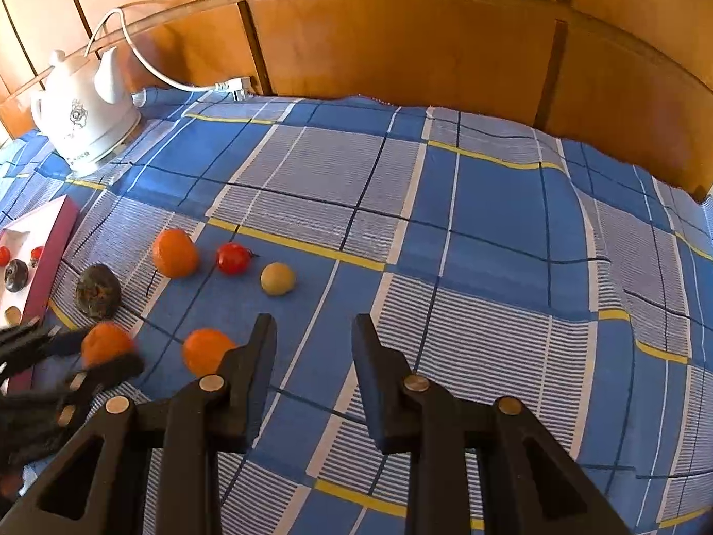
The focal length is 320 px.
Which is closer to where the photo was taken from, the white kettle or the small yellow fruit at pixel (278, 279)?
The small yellow fruit

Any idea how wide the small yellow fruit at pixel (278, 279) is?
25 mm

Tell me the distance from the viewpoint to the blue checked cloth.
207 mm

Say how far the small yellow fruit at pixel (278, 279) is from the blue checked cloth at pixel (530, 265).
196 mm

